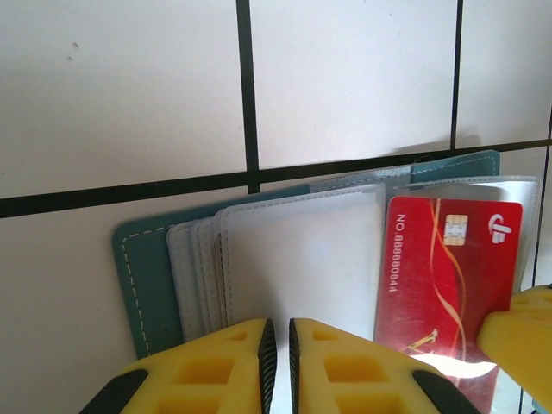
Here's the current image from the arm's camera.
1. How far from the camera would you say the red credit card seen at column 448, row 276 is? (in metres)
Around 0.120m.
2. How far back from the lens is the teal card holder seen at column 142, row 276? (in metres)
Around 0.083m.
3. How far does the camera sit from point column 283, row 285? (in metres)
Around 0.098m.
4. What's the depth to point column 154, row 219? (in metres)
Around 0.084m.
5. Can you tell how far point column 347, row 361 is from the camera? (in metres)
Around 0.070m.
